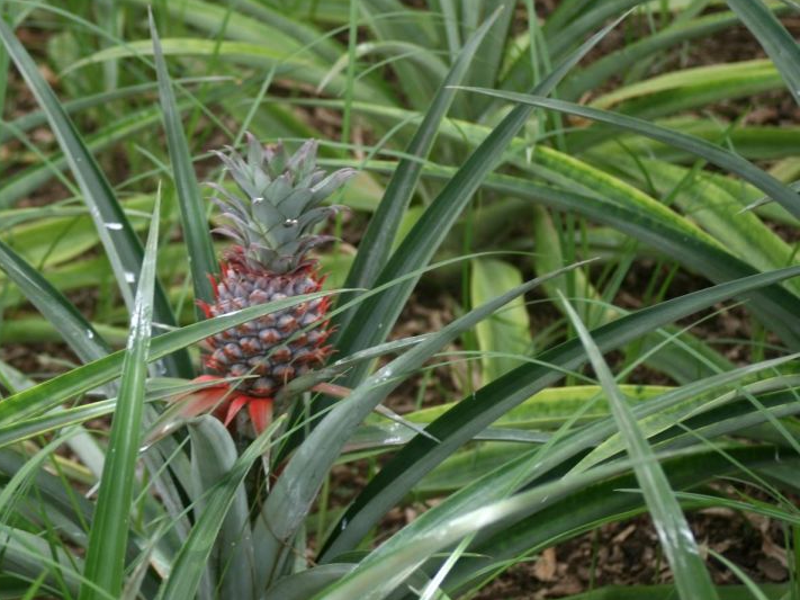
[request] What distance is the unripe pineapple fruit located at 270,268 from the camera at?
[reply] 48.7 inches.
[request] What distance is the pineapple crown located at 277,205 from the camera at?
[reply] 47.8 inches.
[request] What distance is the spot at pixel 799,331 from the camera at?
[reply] 53.4 inches.
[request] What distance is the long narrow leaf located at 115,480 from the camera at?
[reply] 42.7 inches.
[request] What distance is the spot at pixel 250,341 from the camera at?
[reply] 47.9 inches.
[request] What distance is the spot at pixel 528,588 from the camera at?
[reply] 63.8 inches.
